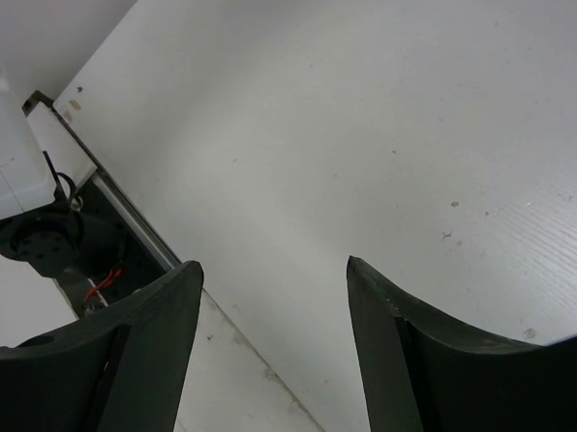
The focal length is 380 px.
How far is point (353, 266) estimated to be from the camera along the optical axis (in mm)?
134

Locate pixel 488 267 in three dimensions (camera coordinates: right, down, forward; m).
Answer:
(0.152, 0.039, 0.289)

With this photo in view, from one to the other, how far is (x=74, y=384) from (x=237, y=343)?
11.73 inches

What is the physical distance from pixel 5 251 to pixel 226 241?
0.609ft

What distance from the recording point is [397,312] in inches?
3.52

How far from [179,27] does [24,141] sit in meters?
0.309

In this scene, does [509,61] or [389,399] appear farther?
[509,61]

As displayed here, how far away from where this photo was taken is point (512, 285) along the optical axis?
27.9 centimetres

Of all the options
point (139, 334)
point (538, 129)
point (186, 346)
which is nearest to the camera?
point (139, 334)

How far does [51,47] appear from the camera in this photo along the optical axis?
0.549 m

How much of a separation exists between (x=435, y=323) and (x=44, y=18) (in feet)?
2.120

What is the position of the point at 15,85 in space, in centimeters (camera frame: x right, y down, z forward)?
(-39.8, -19.1, 55.1)

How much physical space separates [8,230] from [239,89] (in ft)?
0.864

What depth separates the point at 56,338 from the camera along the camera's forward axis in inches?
2.95

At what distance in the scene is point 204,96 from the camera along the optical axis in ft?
1.472

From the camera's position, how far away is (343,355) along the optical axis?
0.309m

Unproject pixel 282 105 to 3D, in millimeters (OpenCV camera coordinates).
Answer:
(-7, -116, 403)

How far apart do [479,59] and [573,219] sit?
0.159 m

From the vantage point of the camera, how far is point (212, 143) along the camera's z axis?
0.424 metres

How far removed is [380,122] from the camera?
1.167ft

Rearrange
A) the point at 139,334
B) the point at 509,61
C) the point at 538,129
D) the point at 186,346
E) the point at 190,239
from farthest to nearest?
the point at 190,239, the point at 509,61, the point at 538,129, the point at 186,346, the point at 139,334

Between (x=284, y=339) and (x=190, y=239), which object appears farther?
(x=190, y=239)
